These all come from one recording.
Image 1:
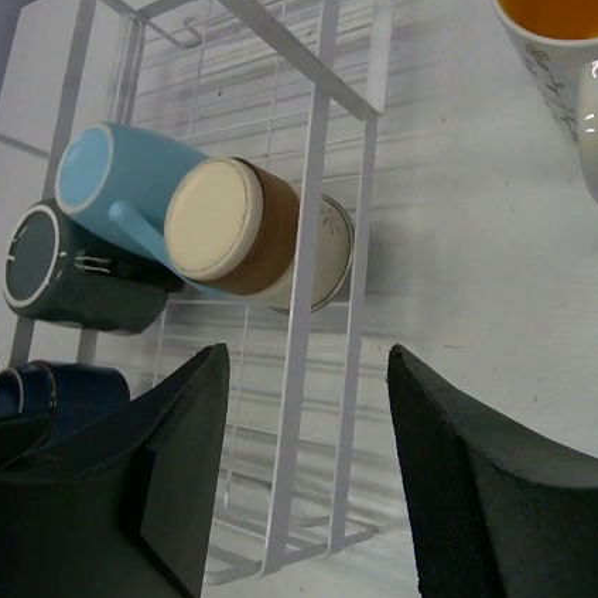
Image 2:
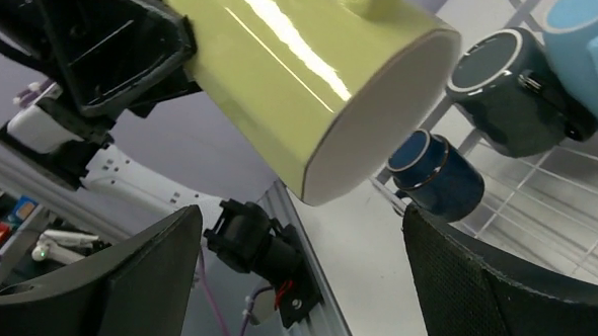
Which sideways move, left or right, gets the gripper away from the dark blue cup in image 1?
Right
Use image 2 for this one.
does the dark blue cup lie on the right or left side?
Right
